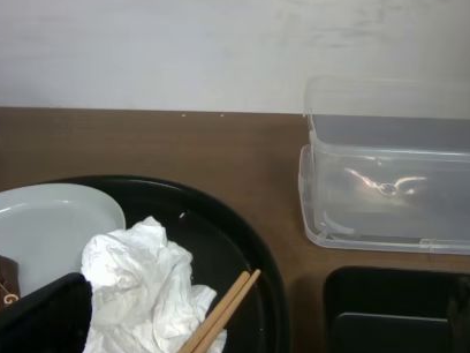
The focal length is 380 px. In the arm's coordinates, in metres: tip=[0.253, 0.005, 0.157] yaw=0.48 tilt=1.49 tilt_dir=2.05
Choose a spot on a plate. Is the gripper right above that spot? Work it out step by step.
Plate: pixel (33, 223)
Spot straight below the gripper: below the image
Gap right in the image ≈ -0.228 m
Gap up in the image ≈ 0.214 m
Image right, in the arm's axes = (cos(yaw), sin(yaw)) = (cos(0.48), sin(0.48)) = (0.887, 0.462)
Image up, in the arm's axes = (-sin(yaw), cos(yaw)) = (-0.462, 0.887)
Move = gap right × image right + gap up × image up = -0.228 × (0.887, 0.462) + 0.214 × (-0.462, 0.887) = (-0.301, 0.084) m
New position = tip + move = (0.253, 0.005) + (-0.301, 0.084) = (-0.048, 0.089) m
Distance to move = √((-0.301)² + 0.084²) = 0.313 m
Lined up (within 0.02 m)? 0.313 ≥ 0.02, so no
